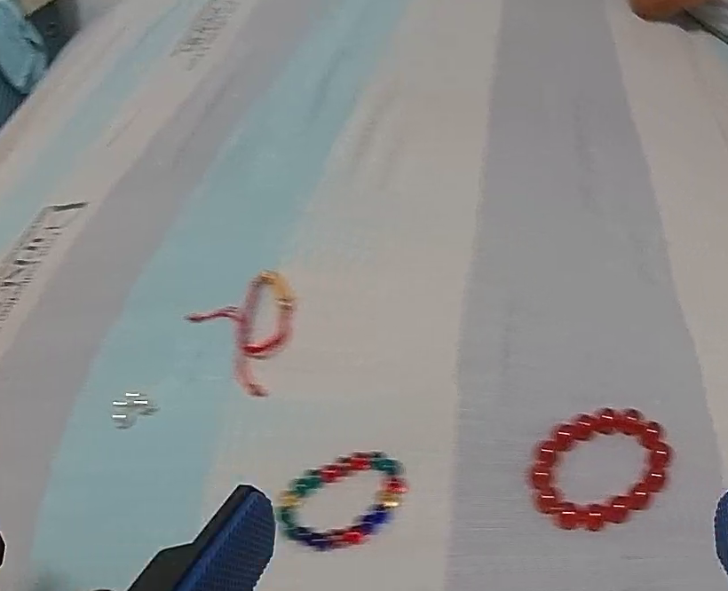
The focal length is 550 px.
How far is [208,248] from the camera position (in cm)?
47.4

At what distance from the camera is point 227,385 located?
1.190ft

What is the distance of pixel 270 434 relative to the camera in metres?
0.329

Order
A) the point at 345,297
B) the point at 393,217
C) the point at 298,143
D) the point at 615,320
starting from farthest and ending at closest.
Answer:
1. the point at 298,143
2. the point at 393,217
3. the point at 345,297
4. the point at 615,320

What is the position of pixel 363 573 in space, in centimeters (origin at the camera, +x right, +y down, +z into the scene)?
(-0.6, 14.3, 26.0)

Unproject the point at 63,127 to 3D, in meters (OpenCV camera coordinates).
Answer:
(-0.532, -0.289, 0.811)

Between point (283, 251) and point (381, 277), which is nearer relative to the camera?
point (381, 277)

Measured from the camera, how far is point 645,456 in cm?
25.7

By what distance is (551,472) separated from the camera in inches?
10.57

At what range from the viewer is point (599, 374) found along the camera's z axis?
0.300 m

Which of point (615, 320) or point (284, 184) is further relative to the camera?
point (284, 184)

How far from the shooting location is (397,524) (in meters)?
0.273

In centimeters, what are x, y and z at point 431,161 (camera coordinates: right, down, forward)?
(5.7, -12.2, 48.5)

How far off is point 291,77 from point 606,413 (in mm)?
581

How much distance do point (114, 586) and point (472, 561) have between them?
0.225 m

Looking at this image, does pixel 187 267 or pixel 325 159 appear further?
pixel 325 159

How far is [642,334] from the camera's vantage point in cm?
30.9

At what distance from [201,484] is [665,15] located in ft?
2.524

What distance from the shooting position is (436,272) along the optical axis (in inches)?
15.23

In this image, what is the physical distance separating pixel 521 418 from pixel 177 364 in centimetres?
24.9

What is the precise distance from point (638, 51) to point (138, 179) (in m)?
0.619

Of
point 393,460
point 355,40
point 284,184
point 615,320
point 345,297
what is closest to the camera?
point 393,460

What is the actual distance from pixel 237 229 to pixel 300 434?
22.4 centimetres
